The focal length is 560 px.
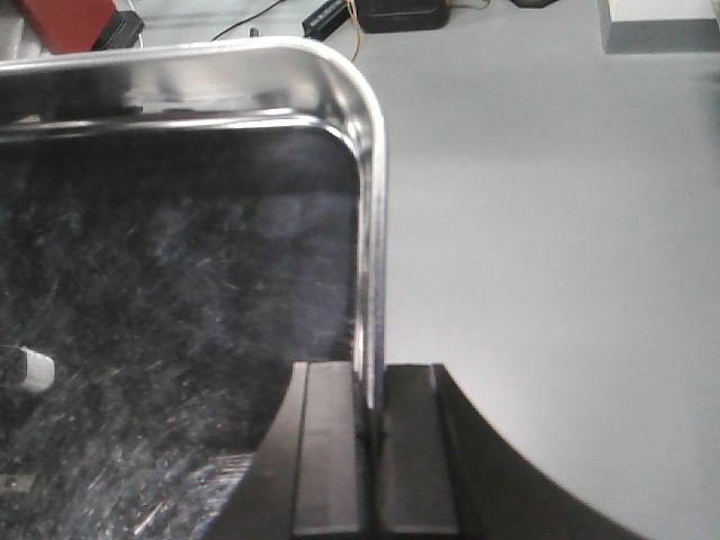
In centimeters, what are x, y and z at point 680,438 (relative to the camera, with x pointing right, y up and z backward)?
(72.8, -42.4, -127.5)

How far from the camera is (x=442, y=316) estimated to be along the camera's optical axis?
3.489 feet

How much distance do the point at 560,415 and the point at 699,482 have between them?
0.451 meters

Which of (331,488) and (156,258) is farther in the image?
(156,258)

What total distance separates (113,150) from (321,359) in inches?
3.69

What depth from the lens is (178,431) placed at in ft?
0.493

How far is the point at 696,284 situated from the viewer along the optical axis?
1.345 meters

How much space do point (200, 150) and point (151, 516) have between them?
10.4 centimetres

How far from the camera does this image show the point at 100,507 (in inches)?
5.93

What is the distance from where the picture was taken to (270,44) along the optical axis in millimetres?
170

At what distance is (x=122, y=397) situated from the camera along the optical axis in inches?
6.10

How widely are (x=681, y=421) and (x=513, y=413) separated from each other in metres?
0.343

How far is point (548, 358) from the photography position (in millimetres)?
1266

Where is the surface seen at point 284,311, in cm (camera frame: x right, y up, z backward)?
(-2.1, -1.6, -15.4)

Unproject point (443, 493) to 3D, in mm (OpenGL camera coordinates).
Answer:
(13, -36, -84)

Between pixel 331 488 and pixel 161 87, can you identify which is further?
pixel 161 87

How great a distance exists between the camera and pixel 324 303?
15.9 cm

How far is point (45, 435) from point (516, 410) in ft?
4.218

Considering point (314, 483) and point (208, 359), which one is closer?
point (314, 483)

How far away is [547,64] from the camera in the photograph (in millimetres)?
1751

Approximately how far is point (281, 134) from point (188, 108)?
0.114 ft
